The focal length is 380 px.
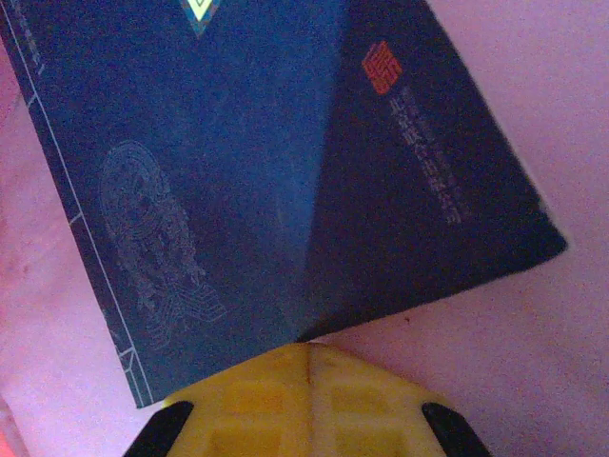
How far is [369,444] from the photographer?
60 millimetres

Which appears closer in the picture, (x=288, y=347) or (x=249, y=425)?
(x=249, y=425)

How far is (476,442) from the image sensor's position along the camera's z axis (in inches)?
2.13

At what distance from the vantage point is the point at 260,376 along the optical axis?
2.89 inches

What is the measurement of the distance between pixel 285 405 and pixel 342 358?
0.82 inches

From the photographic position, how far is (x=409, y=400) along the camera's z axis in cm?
6.5

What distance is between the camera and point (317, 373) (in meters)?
0.075

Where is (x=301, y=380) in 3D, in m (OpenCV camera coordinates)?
(0.000, 0.029, 0.072)

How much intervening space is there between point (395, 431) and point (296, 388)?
0.062ft

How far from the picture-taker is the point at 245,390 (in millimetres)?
72

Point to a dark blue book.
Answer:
[238, 162]

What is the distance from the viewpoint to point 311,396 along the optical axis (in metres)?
0.066

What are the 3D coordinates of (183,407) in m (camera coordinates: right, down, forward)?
(-0.020, 0.030, 0.063)

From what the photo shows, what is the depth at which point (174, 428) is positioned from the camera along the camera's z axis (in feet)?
0.186

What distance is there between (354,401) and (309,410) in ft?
0.048

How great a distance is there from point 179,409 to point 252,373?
17mm
